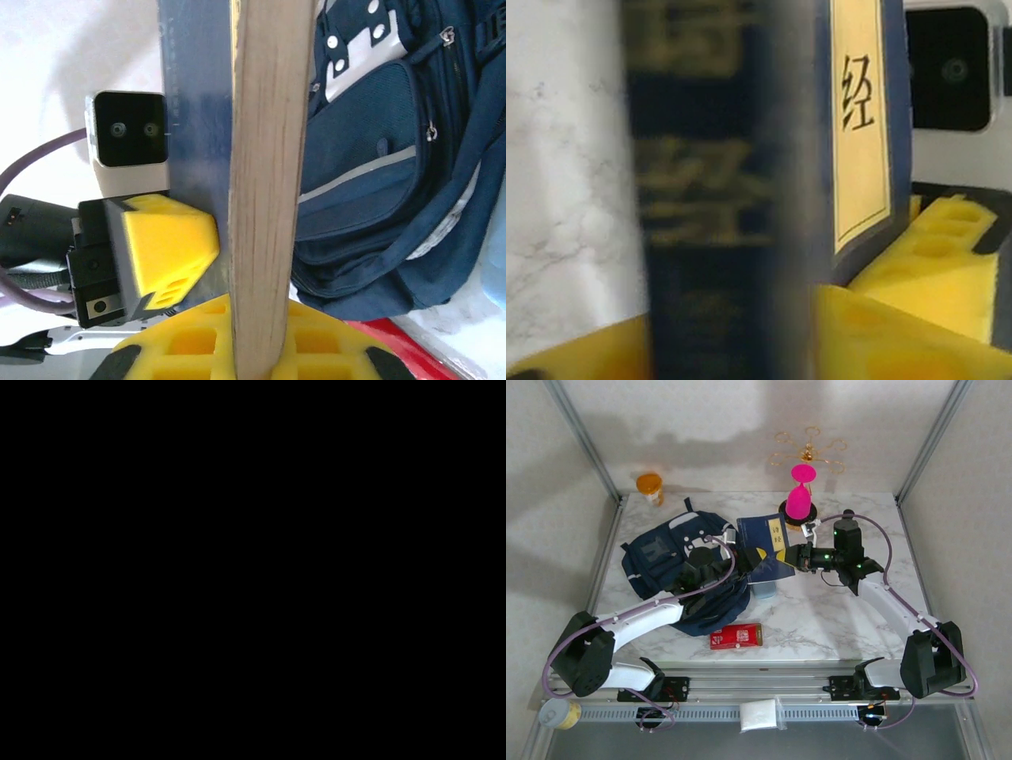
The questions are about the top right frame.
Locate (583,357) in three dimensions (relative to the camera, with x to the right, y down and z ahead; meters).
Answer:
(-0.021, 0.020, 0.070)

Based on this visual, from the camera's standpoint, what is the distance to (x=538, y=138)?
0.421m

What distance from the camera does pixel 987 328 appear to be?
0.124 meters

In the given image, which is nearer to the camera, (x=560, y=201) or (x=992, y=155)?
(x=992, y=155)

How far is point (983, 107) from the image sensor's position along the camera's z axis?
0.588 feet

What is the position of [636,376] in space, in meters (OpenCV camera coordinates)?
(-0.015, 0.022, 0.072)

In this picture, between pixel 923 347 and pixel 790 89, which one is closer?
pixel 790 89

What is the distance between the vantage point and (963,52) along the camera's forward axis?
177mm

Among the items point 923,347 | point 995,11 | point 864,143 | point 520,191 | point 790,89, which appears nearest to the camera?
point 790,89

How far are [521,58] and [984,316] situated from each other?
15.49 inches

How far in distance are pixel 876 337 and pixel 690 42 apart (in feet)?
0.156

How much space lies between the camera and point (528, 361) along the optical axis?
0.070 meters

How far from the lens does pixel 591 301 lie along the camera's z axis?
1.439ft

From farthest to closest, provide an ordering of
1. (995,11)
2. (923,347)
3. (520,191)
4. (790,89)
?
(520,191) → (995,11) → (923,347) → (790,89)

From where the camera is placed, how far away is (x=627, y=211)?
51.0 centimetres

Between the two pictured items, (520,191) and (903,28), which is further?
(520,191)

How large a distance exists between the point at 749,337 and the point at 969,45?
0.154m

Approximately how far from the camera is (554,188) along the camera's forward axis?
0.428 m

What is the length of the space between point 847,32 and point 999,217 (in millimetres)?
69

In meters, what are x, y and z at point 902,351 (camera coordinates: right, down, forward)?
(0.018, 0.020, 0.072)

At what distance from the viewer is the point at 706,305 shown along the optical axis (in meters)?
0.049

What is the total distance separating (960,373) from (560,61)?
0.457 metres

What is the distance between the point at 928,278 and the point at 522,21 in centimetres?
40.7
